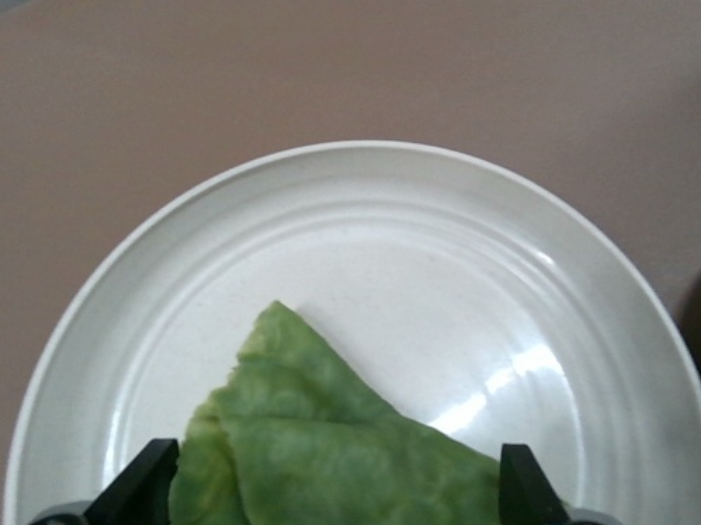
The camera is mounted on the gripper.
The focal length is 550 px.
**Question:** Straight-line distance, point 25,167 to point 686,390? Answer in inches.
**Answer:** 10.3 inches

**Question:** For this image, determine the depth of point 686,390. Answer in inches.
**Answer:** 5.9 inches

**Question:** For this image, determine the depth of point 666,392. Answer in inches.
**Answer:** 6.0 inches

**Question:** Which is nearer to us in this shot, point 25,167 or point 375,486?
**Answer:** Point 375,486

**Question:** what depth is point 575,305 at
Answer in inches.
**Answer:** 6.9 inches

**Question:** Give me the range from the camera to point 635,501. Answer in inches.
**Answer:** 5.9 inches

**Question:** In the actual world, point 419,312 is how far from point 635,501? Answer in inches.
**Answer:** 3.4 inches

**Question:** What's the camera's distance to point 419,312? Answer in inches.
**Answer:** 7.4 inches

